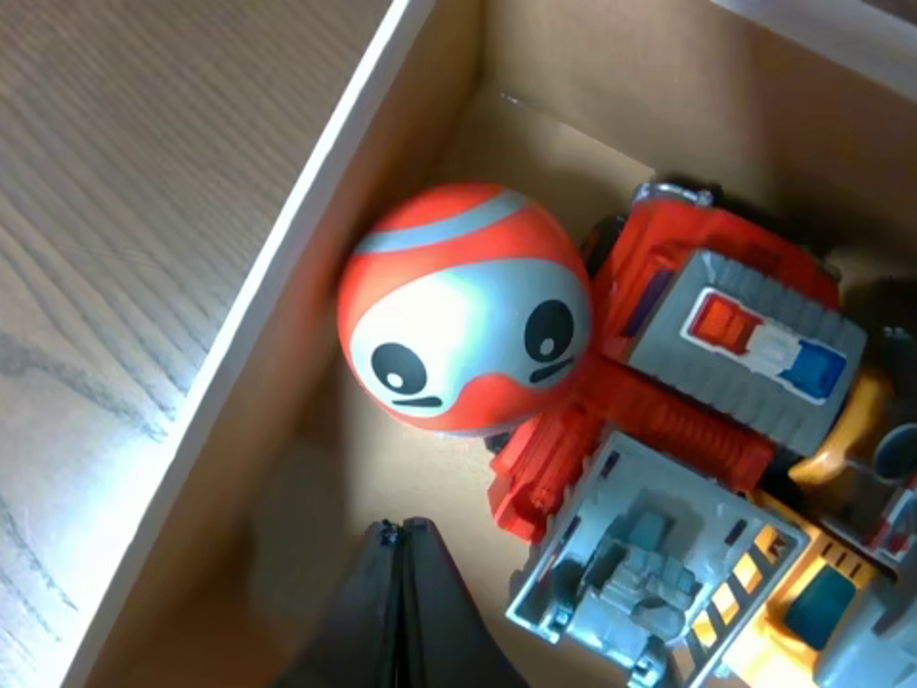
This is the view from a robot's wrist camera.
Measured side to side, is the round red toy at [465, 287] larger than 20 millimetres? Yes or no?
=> Yes.
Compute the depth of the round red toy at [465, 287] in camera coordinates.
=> Its depth is about 4.5 inches.
